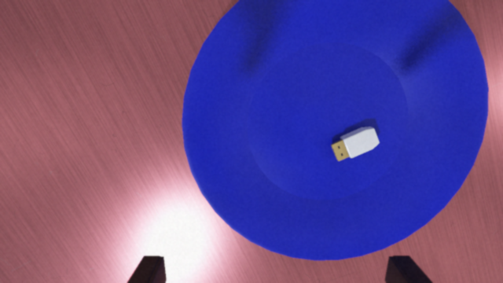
How far must I translate sideways so my jaws align with the plate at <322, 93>? Measure in centimetres. About 4.1 centimetres right, I think.
How far must I translate sideways so my jaws align with the plug? Measure in centimetres. About 6.6 centimetres right, I think.
How far must I translate sideways so my jaws align with the point at <204, 129>? Measure in centimetres. About 4.4 centimetres left, I think.
